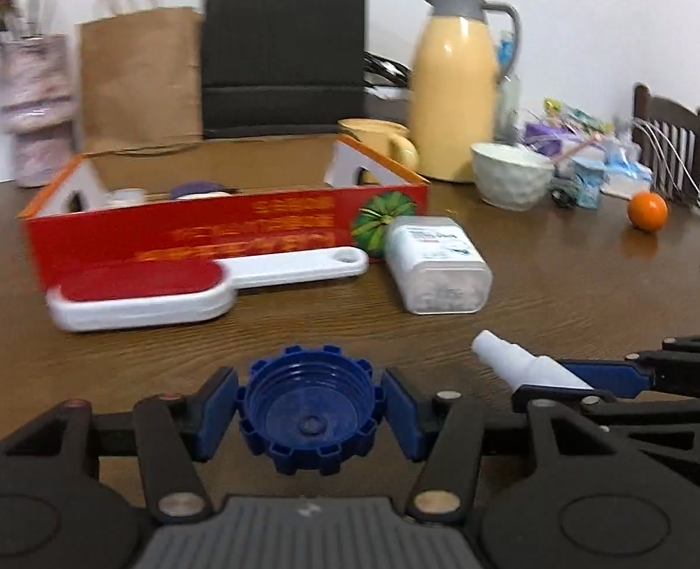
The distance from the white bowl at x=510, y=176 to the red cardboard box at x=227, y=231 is 357 millimetres.
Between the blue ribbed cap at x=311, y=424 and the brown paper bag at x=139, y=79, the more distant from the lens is the brown paper bag.
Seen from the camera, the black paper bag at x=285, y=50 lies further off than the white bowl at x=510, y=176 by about 81 millimetres.
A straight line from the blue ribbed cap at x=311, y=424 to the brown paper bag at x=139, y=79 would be 635 millimetres long.
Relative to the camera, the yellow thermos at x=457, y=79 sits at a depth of 556 millimetres.
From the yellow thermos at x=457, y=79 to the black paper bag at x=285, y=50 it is 257 millimetres.
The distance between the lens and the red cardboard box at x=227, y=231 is 308 millimetres.
